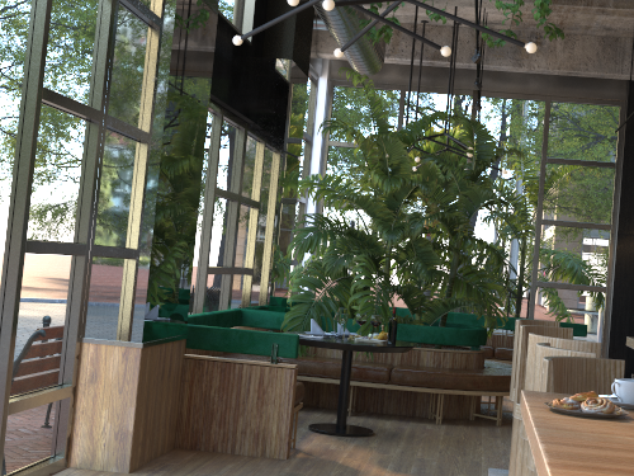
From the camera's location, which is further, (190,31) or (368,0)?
(190,31)

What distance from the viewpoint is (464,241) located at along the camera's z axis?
1121 centimetres

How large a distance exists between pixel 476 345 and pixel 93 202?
16.1ft

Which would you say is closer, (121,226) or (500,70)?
(121,226)

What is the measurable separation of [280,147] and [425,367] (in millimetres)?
2512

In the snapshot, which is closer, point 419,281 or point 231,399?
point 231,399

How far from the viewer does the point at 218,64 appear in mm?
9277

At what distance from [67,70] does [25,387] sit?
5.88 feet

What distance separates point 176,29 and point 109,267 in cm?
152

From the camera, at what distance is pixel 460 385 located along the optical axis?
33.0 feet

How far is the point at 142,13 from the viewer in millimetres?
6955

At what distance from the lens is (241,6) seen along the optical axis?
10217 millimetres

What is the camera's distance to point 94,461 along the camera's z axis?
22.6ft

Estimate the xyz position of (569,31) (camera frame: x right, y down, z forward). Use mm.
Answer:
(3116, -2550, 13661)

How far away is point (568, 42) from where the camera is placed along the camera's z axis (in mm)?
13816

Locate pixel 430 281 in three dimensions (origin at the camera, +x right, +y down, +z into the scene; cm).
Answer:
(106, 40, 1051)

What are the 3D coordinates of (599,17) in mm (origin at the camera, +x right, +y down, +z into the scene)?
(3261, -2553, 12791)

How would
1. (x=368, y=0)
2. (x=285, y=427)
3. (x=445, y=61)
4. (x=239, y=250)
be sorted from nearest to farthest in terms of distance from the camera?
(x=368, y=0)
(x=285, y=427)
(x=239, y=250)
(x=445, y=61)

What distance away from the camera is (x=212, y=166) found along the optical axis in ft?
32.5

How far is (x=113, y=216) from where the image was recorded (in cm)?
694

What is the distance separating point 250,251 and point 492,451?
129 inches

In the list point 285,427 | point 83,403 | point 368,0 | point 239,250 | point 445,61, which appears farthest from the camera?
point 445,61

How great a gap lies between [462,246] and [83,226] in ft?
17.0
